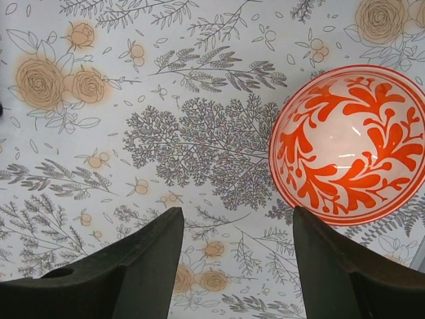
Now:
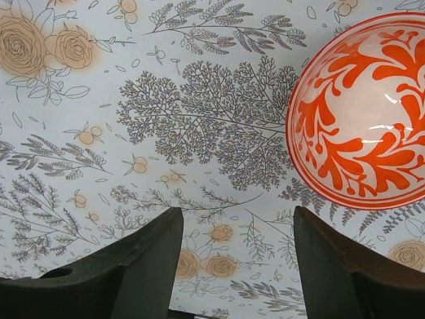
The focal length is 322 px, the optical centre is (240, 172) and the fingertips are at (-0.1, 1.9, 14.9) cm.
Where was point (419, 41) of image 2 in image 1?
[377, 85]
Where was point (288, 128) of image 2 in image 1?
[270, 155]
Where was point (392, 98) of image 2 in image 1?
[358, 131]
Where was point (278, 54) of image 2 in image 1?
[263, 92]
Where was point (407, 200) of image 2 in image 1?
[373, 217]
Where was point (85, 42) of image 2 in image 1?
[98, 81]
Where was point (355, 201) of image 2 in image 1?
[329, 218]
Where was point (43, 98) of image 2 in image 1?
[59, 127]
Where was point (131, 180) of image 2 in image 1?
[133, 200]
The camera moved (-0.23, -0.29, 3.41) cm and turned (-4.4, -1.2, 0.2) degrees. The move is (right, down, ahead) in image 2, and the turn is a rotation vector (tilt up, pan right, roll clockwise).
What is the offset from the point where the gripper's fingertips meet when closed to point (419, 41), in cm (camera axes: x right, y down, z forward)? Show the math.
Same point in image 1: (377, 85)
Lens distortion: small
Without the rotation = (377, 85) rotated by (4.4, 1.2, -0.2) degrees = (388, 56)
Disparity in x = 388 - 419 = -31 px
Pixels from centre = 388 - 240 = 148 px
Depth = (focal length * move right - pixels from centre * move ahead) / disparity = (322 * (-0.23) - 148 * 3.41) / (-31) = (-74.06 - 504.68) / (-31) = -578.74 / (-31) = 18.7 cm
Right of the camera: about 10.6 cm
Down from the camera: about -7.7 cm
From the fingertips = (right, down, depth) - fingertips = (10.6, -7.7, 18.7) - (-0.1, 1.9, 14.9) = (10.7, -9.6, 3.8) cm
Between the fingers? no
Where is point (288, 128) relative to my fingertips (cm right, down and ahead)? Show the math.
Same point in image 1: (270, 155)
Lens distortion: small
Without the rotation = (270, 155) rotated by (4.4, 1.2, -0.2) degrees = (277, 130)
Disparity in x = 277 - 288 = -11 px
Pixels from centre = 277 - 240 = 37 px
Depth = (focal length * move right - pixels from centre * move ahead) / disparity = (322 * (-0.23) - 37 * 3.41) / (-11) = (-74.06 - 126.17) / (-11) = -200.23 / (-11) = 18.2 cm
Right of the camera = (x - centre x) * depth / focal length = (288 - 240) * 18.2 / 322 = 2.7 cm
Down from the camera = (y - centre y) * depth / focal length = (128 - 172) * 18.2 / 322 = -2.5 cm
From the fingertips = (right, down, depth) - fingertips = (2.7, -2.5, 18.2) - (-0.1, 1.9, 14.9) = (2.8, -4.4, 3.3) cm
Between the fingers? no
